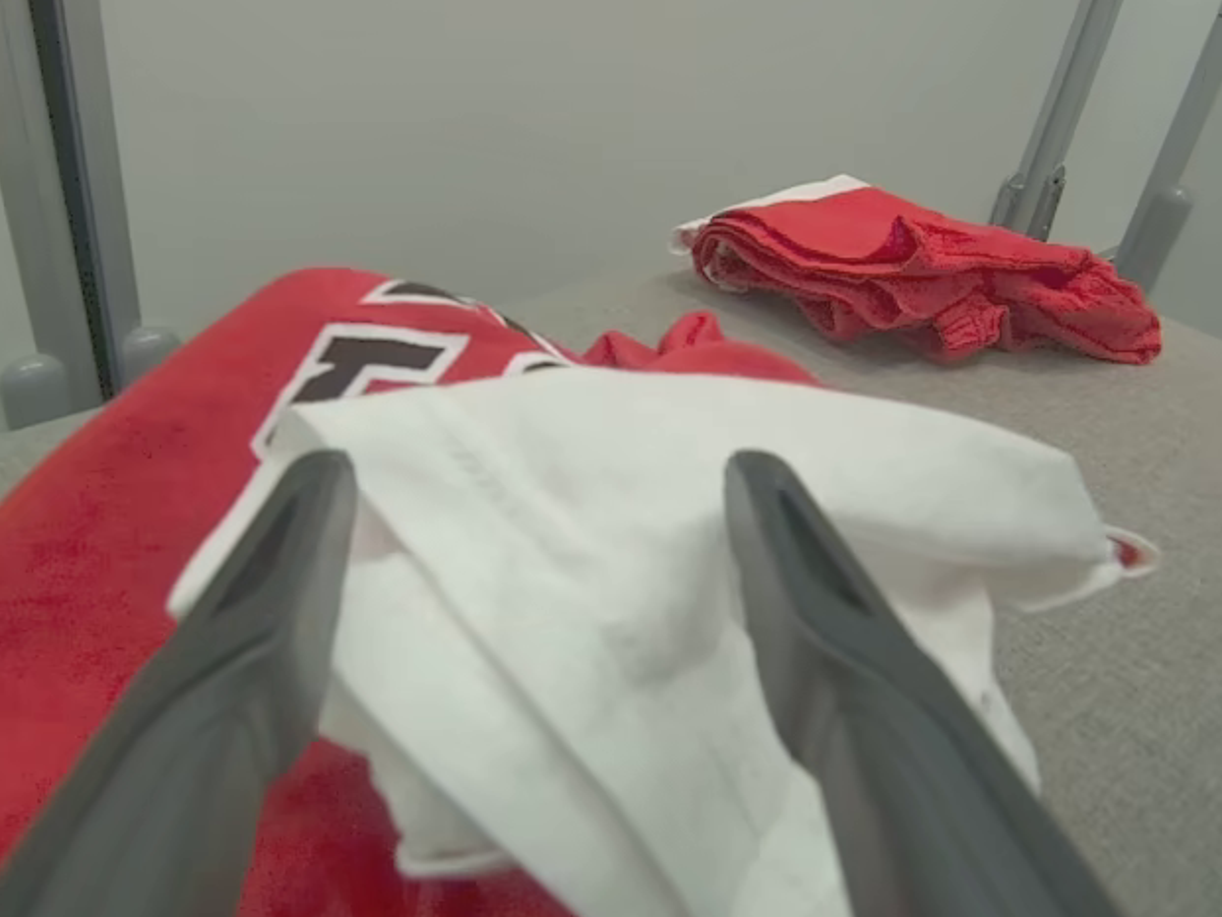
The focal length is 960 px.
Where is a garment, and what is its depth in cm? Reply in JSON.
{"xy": [916, 272], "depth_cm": 36.3}
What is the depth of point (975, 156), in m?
1.08
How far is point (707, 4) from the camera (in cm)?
74.7
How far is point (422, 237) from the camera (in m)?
0.70
